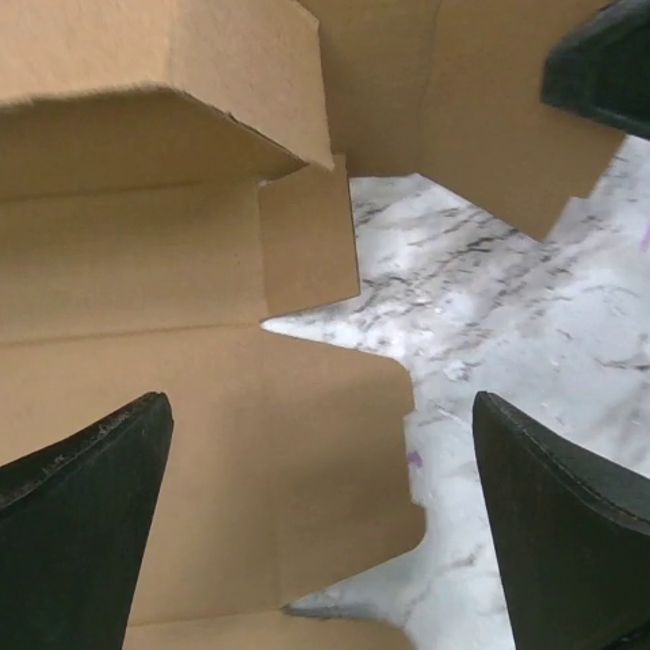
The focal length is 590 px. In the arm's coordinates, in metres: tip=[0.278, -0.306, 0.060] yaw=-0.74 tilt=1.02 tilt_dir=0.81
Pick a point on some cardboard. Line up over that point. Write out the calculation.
Cardboard: at (37, 260)
Where the gripper would land: (321, 409)
Error right in the image: about -0.096 m
Error up in the image: about 0.050 m
Image right, in the arm's axes = (cos(yaw), sin(yaw)) = (cos(-0.74), sin(-0.74)) = (0.738, -0.674)
Image up, in the arm's axes = (-sin(yaw), cos(yaw)) = (0.674, 0.738)
Move = error right * image right + error up * image up = -0.096 * (0.738, -0.674) + 0.050 * (0.674, 0.738) = (-0.037, 0.102) m
New position = tip + move = (0.278, -0.306) + (-0.037, 0.102) = (0.241, -0.204) m
Length of the move = sqrt((-0.037)^2 + 0.102^2) = 0.109 m
Lined up to begin with (within 0.02 m)? 0.109 >= 0.02, so no
